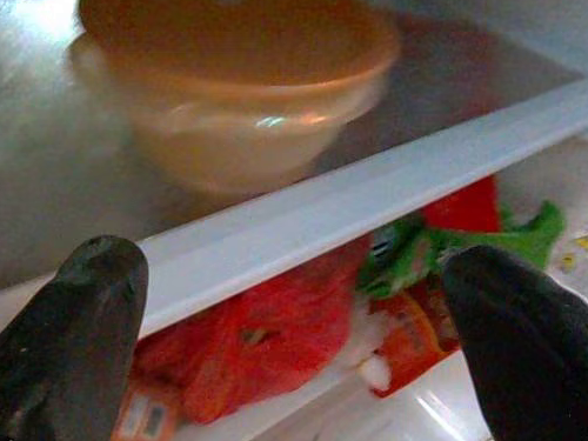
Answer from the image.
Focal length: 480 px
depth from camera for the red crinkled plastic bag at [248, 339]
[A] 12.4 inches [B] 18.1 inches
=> A
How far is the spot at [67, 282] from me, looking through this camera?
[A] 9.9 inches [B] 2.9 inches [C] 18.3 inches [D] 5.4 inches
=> B
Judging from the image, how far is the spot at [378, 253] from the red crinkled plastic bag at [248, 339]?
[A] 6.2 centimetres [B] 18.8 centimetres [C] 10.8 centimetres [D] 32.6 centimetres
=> C
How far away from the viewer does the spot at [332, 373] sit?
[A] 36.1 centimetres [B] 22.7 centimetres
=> A
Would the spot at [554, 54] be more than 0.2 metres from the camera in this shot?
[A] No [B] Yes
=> B
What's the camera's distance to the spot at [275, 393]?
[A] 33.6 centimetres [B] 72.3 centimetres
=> A
